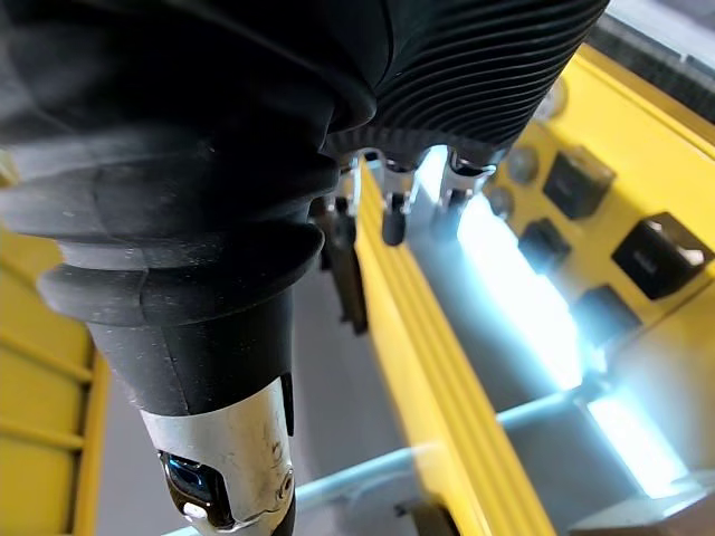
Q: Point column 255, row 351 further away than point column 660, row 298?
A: No
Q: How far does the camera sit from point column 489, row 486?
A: About 30.5 cm
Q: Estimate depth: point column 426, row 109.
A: About 9.3 cm
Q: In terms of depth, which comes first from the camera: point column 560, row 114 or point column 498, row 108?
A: Point column 498, row 108
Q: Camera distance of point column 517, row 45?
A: About 7.6 cm
